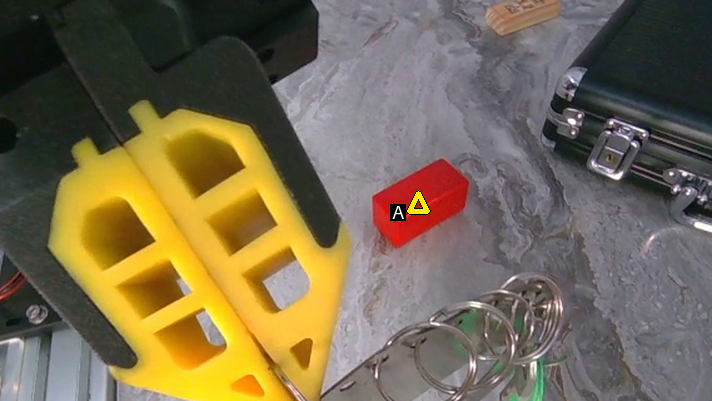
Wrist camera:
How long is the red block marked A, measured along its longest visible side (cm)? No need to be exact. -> Roughly 7 centimetres
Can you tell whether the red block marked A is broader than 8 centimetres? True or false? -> False
